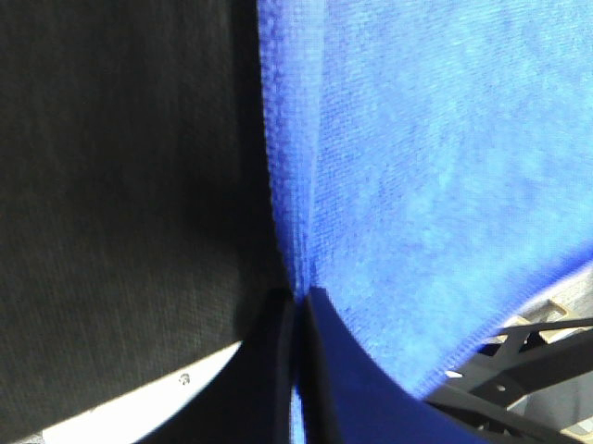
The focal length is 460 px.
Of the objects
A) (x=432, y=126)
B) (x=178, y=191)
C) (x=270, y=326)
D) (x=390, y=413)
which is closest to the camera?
(x=390, y=413)

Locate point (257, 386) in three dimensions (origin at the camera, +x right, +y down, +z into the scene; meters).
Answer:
(-0.006, 0.030, 0.074)

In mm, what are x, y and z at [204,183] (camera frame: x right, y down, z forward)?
(-24, -5, 121)

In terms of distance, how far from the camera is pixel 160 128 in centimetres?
11.0

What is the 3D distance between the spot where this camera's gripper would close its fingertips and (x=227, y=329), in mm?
32

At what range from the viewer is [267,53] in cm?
11.3

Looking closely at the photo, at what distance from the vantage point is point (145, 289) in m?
0.122

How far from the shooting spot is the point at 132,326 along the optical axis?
12.4 centimetres

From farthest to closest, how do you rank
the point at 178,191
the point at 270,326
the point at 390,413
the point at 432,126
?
the point at 432,126 > the point at 178,191 > the point at 270,326 > the point at 390,413

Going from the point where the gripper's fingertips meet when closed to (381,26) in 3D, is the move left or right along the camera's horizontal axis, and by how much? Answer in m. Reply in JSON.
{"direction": "right", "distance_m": 0.024}

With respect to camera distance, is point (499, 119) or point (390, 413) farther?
point (499, 119)

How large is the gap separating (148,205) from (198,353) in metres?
0.053

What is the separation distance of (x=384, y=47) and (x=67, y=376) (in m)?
0.123

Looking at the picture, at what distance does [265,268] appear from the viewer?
142mm

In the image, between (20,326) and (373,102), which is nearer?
(20,326)

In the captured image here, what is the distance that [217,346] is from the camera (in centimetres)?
14.3

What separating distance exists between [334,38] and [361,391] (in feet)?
0.285

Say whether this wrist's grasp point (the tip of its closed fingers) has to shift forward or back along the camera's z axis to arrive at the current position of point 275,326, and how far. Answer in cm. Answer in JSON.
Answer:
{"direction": "back", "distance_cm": 2.6}

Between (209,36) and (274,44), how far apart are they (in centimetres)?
1.6

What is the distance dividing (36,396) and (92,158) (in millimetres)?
64

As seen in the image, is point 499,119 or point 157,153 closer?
point 157,153

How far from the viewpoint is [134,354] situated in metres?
0.128

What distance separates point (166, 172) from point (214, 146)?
1.4 centimetres

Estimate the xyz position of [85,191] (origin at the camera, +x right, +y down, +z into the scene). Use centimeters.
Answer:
(-4.8, -0.2, 10.5)

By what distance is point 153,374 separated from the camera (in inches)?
5.29

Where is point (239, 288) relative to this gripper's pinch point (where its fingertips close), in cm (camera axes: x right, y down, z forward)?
(-1.7, -0.5, 1.9)

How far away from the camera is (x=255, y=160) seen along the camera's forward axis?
126 mm
